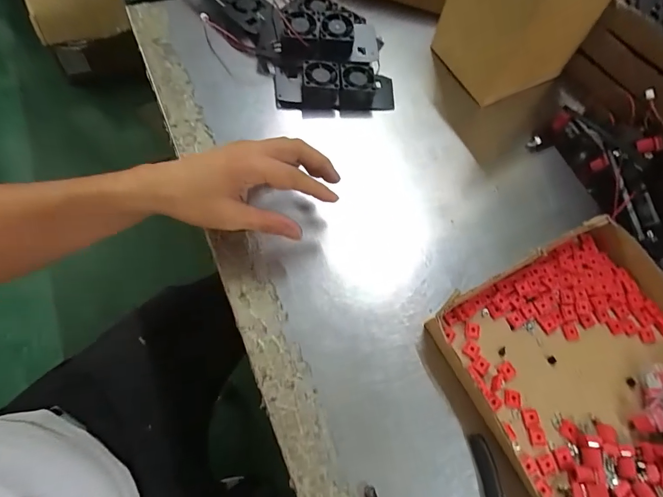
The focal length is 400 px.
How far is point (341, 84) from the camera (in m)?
0.449
